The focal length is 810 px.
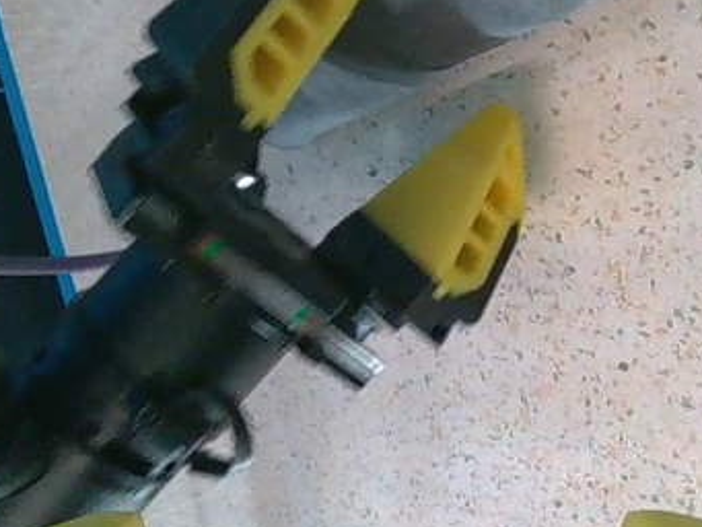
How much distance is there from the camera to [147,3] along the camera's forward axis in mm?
482

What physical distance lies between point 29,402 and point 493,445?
0.605 ft

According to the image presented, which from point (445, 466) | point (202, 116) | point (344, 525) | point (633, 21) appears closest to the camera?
point (202, 116)

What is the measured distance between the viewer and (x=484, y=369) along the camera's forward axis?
32.2 centimetres

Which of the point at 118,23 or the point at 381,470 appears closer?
the point at 381,470

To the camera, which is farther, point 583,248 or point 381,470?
point 381,470

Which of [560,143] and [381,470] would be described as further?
[381,470]

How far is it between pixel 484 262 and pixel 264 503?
0.322 metres

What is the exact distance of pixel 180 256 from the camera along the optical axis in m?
0.198

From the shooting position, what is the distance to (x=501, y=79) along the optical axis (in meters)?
0.279

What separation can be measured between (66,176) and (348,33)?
48.2cm

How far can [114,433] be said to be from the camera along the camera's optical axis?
0.220 meters

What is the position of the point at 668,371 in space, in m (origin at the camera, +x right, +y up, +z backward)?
(0.101, -0.034, -0.254)

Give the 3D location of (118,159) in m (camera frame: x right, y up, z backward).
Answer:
(-0.059, 0.026, -0.205)

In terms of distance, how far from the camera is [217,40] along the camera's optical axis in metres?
0.188

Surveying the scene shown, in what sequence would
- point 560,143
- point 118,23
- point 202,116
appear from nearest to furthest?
point 202,116
point 560,143
point 118,23

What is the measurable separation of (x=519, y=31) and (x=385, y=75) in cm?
6.2

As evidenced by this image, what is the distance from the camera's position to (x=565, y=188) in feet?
0.883

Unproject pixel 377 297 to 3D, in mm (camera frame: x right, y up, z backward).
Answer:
(8, -11, -251)

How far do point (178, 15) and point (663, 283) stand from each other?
16.3 cm

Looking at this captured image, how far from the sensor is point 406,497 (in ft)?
1.269

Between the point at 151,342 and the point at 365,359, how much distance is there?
0.063m

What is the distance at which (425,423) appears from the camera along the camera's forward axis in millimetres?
361
